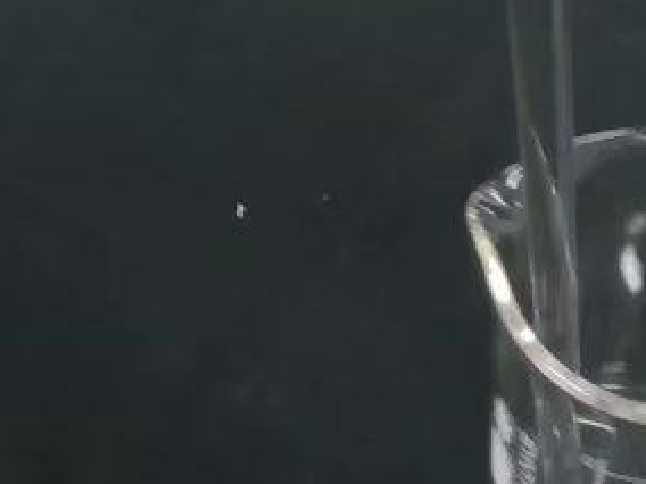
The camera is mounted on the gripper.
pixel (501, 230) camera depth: 27 cm.
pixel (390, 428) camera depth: 35 cm.
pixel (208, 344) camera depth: 37 cm.
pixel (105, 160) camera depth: 41 cm.
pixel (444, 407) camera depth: 35 cm.
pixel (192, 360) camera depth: 37 cm.
